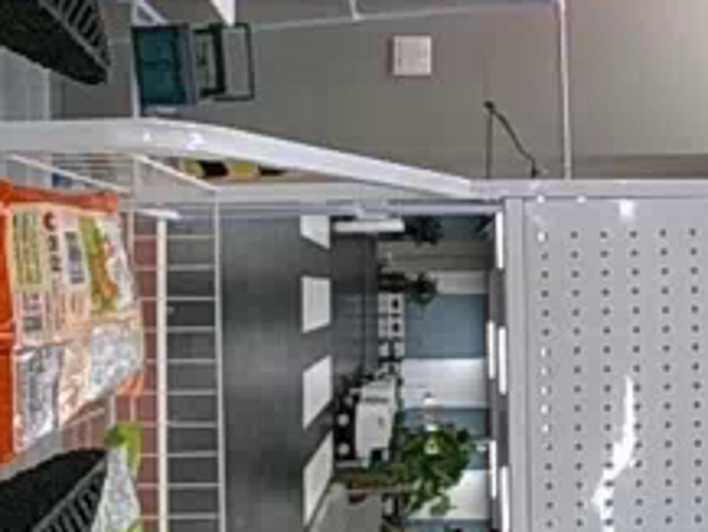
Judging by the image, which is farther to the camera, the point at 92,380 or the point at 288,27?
the point at 288,27

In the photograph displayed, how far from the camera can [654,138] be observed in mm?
2147

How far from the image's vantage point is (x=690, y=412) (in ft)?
1.892

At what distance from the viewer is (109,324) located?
487 mm

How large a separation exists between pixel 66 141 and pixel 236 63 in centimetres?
190.3

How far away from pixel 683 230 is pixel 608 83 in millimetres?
1763

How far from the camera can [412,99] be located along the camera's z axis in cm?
223.4

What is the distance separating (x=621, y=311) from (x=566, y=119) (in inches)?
59.90

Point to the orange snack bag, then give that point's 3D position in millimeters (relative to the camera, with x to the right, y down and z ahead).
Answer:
[34, 318], at (-176, 29, 400)

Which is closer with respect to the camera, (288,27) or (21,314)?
(21,314)

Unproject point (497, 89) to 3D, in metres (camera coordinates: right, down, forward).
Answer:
(0.455, -0.557, 2.210)

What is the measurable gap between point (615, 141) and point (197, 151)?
202.7 cm

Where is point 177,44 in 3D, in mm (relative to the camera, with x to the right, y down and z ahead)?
(-441, -558, 1799)

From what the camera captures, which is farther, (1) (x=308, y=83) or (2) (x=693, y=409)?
(1) (x=308, y=83)

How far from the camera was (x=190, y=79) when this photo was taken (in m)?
1.810

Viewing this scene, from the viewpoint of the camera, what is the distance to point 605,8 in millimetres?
2183

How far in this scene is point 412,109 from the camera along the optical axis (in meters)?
2.234

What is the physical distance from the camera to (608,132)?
216.3cm
